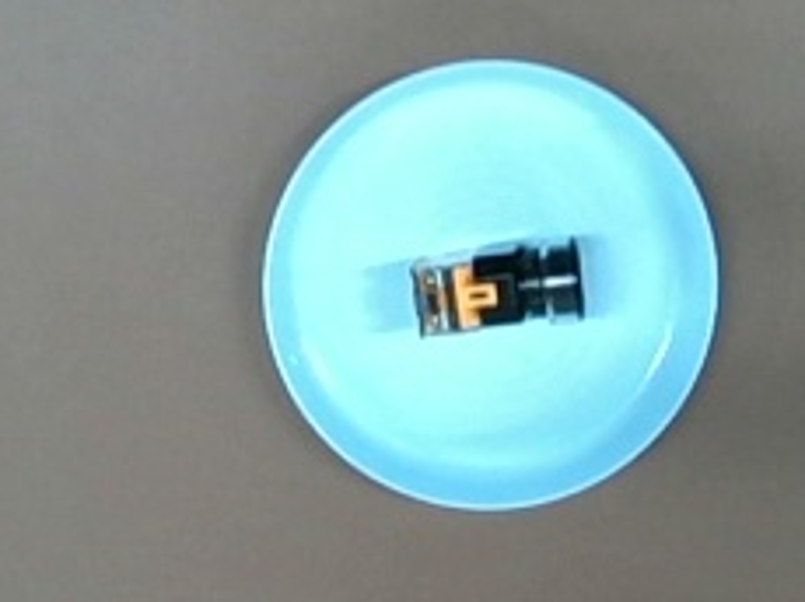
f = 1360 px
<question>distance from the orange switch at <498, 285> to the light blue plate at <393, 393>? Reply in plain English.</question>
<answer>The orange switch at <498, 285> and the light blue plate at <393, 393> are 7.6 cm apart.</answer>
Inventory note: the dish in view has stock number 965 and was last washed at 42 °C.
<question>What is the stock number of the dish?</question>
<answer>The dish's stock number is 965.</answer>
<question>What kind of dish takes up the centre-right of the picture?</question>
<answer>A round plate</answer>
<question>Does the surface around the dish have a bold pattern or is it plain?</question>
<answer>It is plain, with a fairly even brownish-grey look and no bold pattern.</answer>
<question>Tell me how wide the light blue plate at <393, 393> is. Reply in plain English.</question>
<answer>The light blue plate at <393, 393> measures 18.6 cm across.</answer>
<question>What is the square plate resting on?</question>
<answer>The plate is round, not square; it's on a plain brownish-grey surface</answer>
